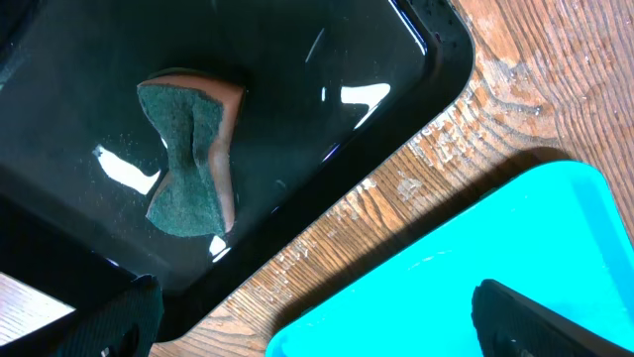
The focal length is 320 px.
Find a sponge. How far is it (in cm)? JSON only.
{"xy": [190, 103], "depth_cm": 16.1}
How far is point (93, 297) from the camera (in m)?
0.208
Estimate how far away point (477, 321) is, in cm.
9.4
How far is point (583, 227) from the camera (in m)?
0.260
